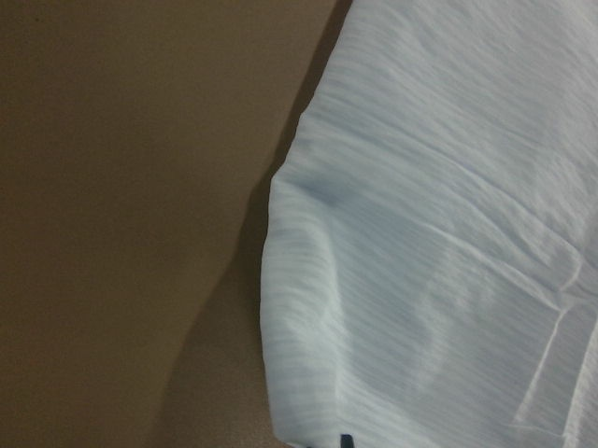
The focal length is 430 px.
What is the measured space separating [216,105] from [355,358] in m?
0.128

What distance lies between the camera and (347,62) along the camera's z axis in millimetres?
192

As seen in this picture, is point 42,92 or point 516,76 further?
point 516,76

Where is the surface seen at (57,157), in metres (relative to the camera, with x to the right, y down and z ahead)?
(-0.095, -0.027, 0.170)

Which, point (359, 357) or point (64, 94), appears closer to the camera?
point (64, 94)

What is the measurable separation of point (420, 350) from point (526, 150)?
112mm

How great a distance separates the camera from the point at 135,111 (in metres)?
0.176

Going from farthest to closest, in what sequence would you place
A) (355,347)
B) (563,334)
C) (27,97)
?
(563,334) → (355,347) → (27,97)

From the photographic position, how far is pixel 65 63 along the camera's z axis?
0.169 meters

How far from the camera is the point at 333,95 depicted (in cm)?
19.1

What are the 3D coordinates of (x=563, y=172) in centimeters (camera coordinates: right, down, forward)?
(13.5, -2.8, 22.1)

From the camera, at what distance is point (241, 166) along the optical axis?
0.611 ft

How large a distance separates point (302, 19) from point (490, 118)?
0.330 ft

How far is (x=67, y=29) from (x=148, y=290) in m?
0.108

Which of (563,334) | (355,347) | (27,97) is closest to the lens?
(27,97)

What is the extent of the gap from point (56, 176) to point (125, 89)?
0.145ft

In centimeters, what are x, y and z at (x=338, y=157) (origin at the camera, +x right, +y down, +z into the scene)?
(1.7, -3.1, 19.1)

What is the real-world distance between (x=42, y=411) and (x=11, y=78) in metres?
0.131

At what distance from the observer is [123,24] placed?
17.3 centimetres

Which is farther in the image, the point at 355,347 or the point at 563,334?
the point at 563,334

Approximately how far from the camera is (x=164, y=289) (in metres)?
0.182

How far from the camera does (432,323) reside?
20.8 cm

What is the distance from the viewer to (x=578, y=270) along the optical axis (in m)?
0.226
